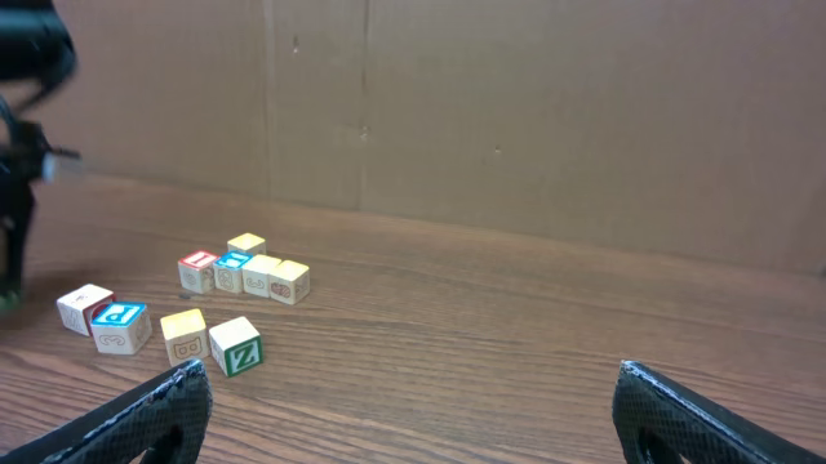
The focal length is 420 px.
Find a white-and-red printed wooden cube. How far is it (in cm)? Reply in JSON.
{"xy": [196, 271], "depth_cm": 41.5}
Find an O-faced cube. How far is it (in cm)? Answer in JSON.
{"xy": [234, 335], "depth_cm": 33.0}
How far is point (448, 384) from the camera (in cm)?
34.2
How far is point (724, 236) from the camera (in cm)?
57.4
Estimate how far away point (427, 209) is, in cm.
63.2
